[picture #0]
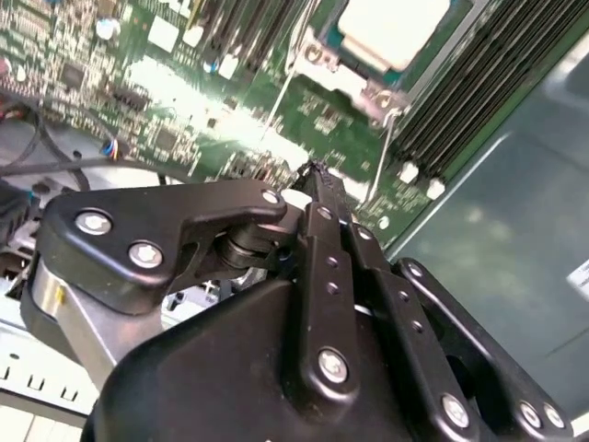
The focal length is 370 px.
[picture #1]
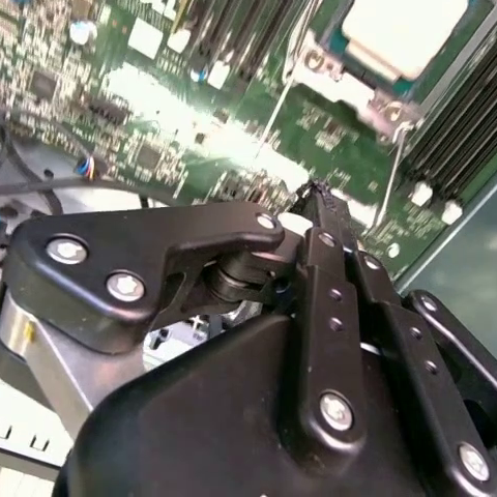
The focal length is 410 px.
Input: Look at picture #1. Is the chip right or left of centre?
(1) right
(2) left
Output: 2
